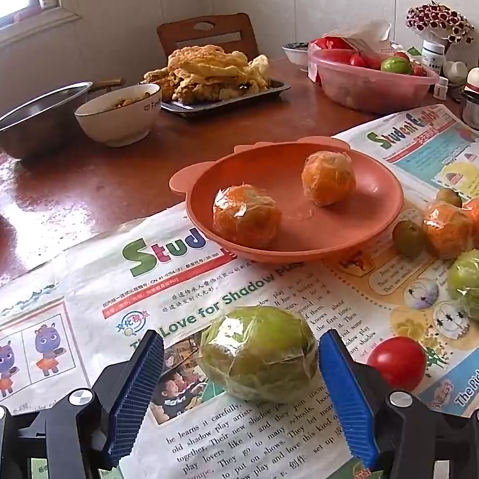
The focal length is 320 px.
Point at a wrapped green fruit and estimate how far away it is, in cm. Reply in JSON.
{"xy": [259, 354], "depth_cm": 11.4}
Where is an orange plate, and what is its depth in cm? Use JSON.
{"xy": [373, 210], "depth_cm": 21.4}
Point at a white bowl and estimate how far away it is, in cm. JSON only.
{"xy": [118, 111], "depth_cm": 30.4}
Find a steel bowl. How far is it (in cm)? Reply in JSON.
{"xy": [37, 116], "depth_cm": 31.6}
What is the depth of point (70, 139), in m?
0.385
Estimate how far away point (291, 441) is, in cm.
12.0
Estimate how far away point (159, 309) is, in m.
0.174
